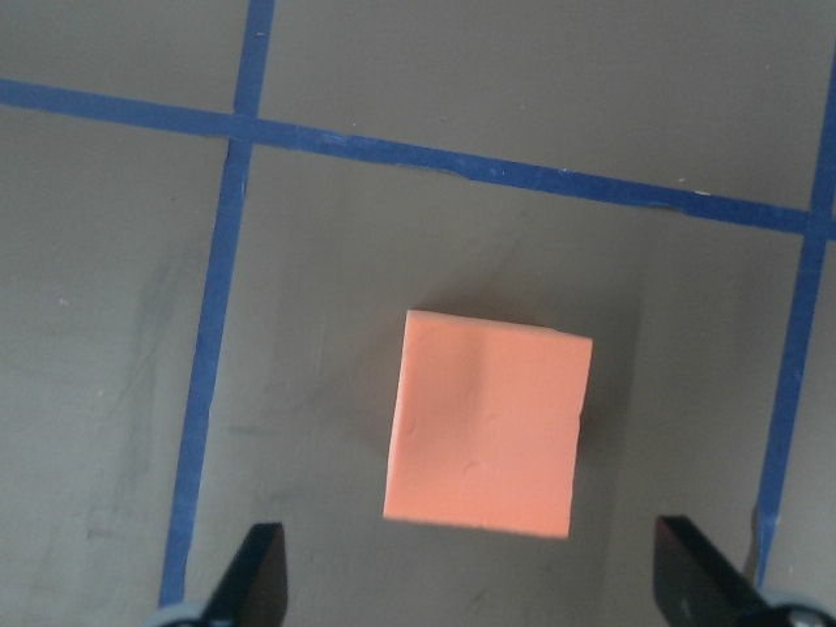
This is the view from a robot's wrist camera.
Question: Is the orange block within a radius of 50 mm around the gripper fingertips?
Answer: Yep.

